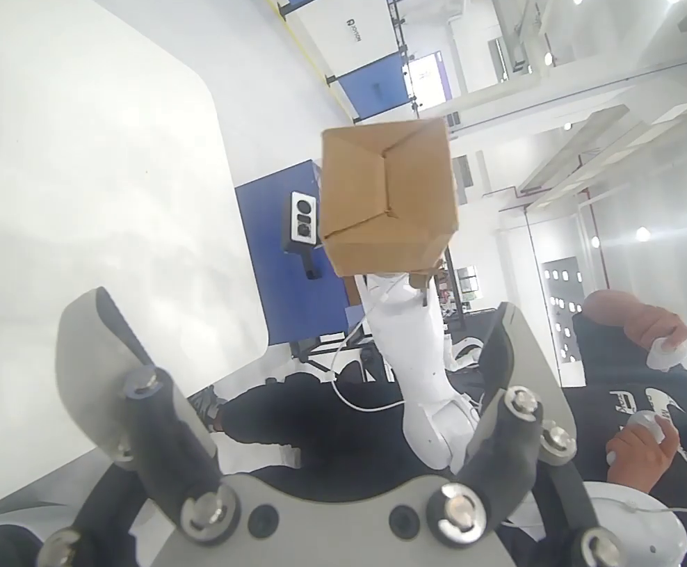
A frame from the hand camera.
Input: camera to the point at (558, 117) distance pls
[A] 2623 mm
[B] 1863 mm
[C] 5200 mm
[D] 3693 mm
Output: C
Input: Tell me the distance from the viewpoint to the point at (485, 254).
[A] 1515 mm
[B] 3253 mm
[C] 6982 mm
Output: C
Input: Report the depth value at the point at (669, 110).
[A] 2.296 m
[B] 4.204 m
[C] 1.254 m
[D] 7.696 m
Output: B
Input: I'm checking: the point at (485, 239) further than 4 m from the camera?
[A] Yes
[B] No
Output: A
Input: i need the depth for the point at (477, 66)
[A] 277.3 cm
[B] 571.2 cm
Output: B
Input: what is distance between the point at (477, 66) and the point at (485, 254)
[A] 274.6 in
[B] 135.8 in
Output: B
